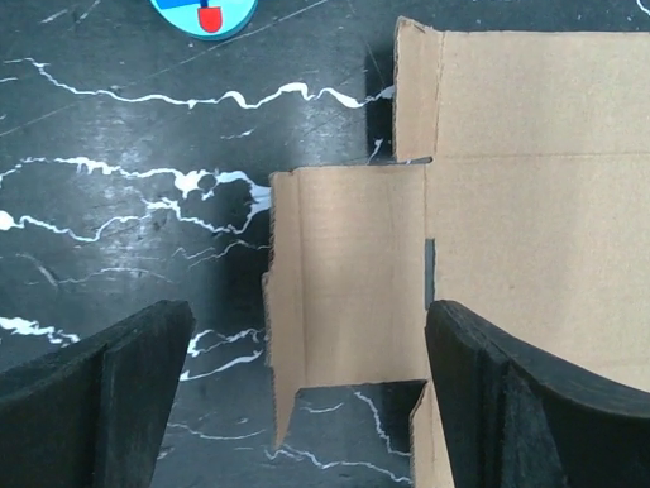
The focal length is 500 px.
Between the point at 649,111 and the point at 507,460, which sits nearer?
the point at 507,460

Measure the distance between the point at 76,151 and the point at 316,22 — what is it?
101mm

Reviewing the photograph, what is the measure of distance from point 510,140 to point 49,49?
0.577ft

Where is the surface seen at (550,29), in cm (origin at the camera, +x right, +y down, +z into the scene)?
(8.9, -8.5, 19.6)

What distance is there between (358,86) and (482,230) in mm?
76

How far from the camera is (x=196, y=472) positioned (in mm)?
205

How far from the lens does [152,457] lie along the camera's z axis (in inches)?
4.82

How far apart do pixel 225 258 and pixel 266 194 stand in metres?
0.030

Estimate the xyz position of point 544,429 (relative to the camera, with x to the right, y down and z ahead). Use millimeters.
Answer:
(34, 29, 75)

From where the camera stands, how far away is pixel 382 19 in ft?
0.619

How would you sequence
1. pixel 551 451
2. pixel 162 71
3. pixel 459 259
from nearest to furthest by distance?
pixel 551 451 < pixel 162 71 < pixel 459 259

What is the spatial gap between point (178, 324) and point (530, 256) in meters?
0.145

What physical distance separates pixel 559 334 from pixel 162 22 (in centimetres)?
20.3

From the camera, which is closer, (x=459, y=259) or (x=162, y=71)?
(x=162, y=71)

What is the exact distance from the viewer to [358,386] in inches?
8.15

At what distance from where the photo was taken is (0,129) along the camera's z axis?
0.180 m

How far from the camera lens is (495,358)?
96mm

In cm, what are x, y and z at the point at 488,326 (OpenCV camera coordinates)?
(4.0, 2.0, 11.9)

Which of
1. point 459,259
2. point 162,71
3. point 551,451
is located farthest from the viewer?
point 459,259

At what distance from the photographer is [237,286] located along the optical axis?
0.196 metres

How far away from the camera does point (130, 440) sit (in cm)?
10.8

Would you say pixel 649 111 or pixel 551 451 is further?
pixel 649 111

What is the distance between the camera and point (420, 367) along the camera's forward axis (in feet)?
0.682
